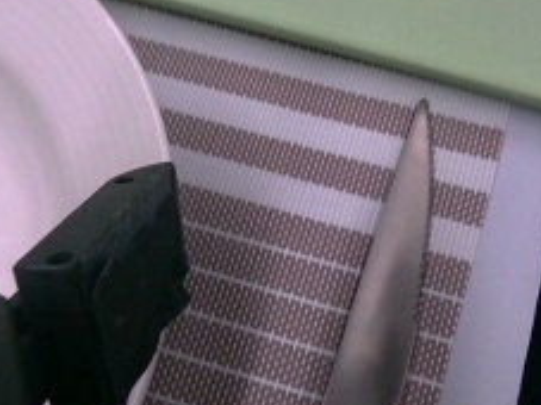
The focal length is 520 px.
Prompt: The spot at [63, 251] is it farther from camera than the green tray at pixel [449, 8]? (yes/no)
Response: No.

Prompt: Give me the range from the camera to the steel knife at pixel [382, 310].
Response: 15.3 centimetres.

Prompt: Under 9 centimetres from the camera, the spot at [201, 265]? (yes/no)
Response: No.

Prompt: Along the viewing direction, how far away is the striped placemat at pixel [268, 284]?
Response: 16.0 centimetres.

